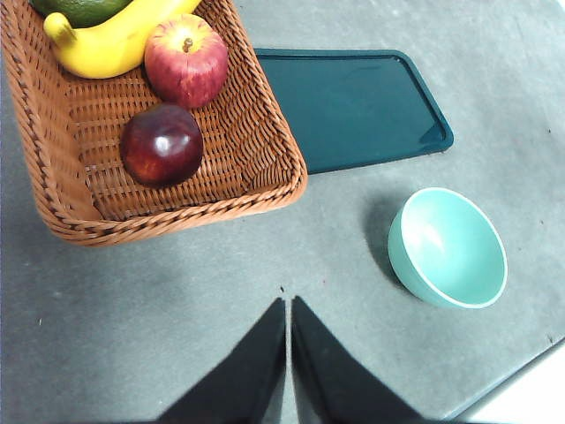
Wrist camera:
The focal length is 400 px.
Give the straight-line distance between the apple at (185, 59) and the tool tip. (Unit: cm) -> about 26.6cm
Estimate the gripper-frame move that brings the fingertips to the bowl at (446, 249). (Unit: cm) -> 17.2cm to the right, 12.2cm down, 29.6cm forward
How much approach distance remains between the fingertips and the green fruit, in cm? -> about 27.6cm
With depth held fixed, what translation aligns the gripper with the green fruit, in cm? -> 17.0cm to the left, 10.9cm up
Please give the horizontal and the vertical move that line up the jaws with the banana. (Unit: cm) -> 14.7cm to the left, 7.9cm up
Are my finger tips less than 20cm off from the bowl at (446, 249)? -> no
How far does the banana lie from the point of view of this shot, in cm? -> about 31.9cm
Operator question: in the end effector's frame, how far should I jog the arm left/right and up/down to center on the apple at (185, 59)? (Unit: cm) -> 8.4cm to the left, 7.3cm up
